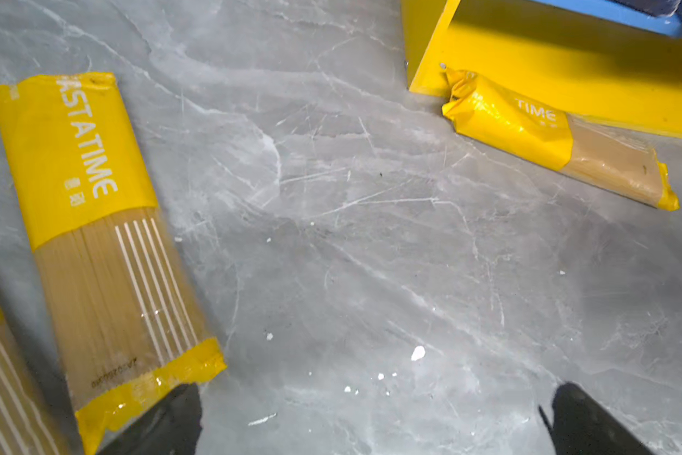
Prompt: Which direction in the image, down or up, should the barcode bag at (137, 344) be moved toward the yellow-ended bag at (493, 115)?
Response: up

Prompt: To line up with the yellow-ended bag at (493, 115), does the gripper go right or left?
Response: right

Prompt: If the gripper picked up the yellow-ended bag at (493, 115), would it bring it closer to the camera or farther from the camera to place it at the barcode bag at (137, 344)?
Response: closer

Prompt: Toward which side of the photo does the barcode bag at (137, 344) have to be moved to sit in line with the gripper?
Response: right

